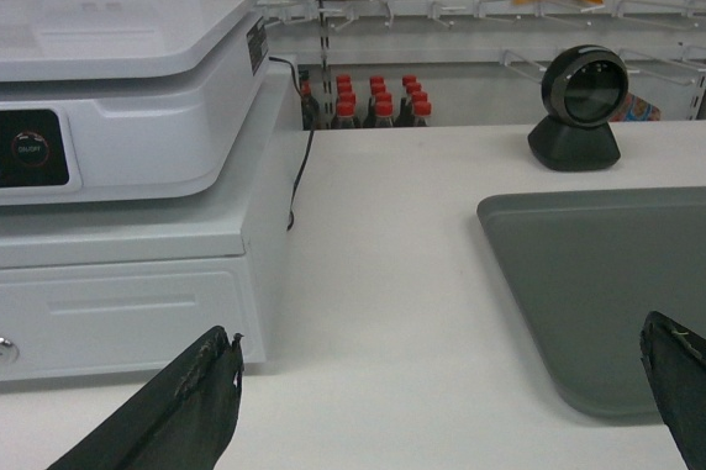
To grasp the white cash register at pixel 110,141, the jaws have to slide left.
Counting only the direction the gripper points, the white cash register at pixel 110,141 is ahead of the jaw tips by 15.2 centimetres.
